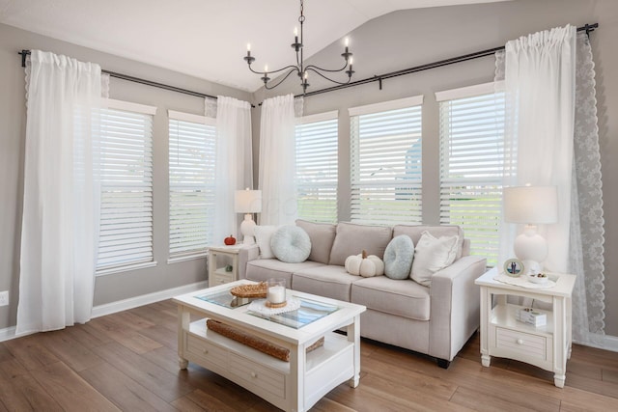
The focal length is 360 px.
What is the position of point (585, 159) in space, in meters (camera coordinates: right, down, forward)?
(2.15, -0.36, 2.83)

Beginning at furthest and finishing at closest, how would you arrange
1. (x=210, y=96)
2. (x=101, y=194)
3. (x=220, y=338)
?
(x=210, y=96)
(x=101, y=194)
(x=220, y=338)

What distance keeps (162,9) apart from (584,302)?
4.23 meters

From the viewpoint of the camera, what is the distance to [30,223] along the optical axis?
3.09 metres

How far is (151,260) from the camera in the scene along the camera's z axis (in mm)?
4074

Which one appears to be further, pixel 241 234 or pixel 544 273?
pixel 241 234

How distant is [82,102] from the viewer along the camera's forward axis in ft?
11.0

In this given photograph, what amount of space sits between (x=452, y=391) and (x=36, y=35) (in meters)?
4.31

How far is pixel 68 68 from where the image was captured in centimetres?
328

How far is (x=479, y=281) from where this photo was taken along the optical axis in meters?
2.59

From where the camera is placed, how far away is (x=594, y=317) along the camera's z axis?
285 cm

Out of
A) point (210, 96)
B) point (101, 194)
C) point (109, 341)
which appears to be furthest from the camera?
point (210, 96)

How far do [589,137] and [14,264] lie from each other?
15.8 feet

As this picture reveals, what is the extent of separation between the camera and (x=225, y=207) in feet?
15.3

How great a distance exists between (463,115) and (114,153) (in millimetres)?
3471

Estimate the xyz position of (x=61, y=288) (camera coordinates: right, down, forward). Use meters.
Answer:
(-2.18, 0.73, 3.20)

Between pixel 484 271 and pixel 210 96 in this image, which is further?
pixel 210 96

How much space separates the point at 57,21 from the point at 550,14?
413cm

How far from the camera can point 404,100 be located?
3.73m

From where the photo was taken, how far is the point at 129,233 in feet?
12.7

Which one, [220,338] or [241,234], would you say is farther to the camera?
[241,234]

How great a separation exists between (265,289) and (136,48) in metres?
2.88

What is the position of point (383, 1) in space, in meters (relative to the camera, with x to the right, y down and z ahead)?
(0.75, -2.04, 3.62)
